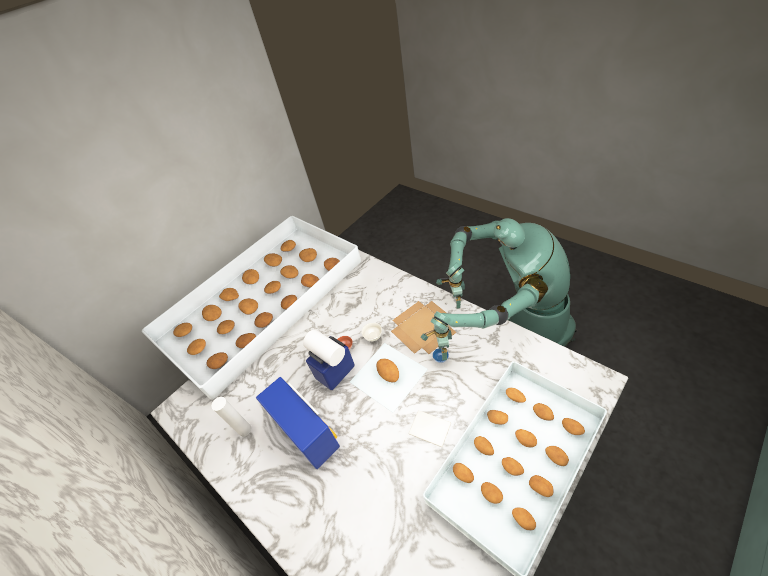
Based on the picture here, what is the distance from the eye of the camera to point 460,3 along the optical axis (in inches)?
116.00

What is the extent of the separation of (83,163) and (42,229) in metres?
0.387

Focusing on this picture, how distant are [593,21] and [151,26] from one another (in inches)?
100.04

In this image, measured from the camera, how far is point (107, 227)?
88.37 inches

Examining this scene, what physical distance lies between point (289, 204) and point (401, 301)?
1420 mm

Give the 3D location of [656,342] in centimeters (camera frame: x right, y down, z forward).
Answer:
(185.5, 37.1, 274.6)

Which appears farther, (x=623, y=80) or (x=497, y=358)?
(x=623, y=80)

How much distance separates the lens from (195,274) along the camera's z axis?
2788 mm

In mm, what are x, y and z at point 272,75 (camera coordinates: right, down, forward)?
(-730, -1391, 2642)

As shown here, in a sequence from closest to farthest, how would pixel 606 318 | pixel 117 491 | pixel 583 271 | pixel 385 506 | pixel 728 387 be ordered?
1. pixel 117 491
2. pixel 385 506
3. pixel 728 387
4. pixel 606 318
5. pixel 583 271

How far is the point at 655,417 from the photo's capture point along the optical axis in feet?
7.955

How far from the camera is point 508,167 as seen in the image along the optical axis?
3601mm

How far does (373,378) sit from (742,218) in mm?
2693

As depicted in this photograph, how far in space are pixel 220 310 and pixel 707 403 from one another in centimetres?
299.5

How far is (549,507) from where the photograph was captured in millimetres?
1526

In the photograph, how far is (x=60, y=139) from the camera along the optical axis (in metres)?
1.935

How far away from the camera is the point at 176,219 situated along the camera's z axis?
253.0 centimetres

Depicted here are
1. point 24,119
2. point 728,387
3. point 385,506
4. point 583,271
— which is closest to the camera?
point 385,506

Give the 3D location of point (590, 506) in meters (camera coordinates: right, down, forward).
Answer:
(1.111, 1.176, 2.172)

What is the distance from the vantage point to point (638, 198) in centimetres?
304.2

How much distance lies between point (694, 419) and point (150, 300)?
3424mm

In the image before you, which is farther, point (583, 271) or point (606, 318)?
point (583, 271)
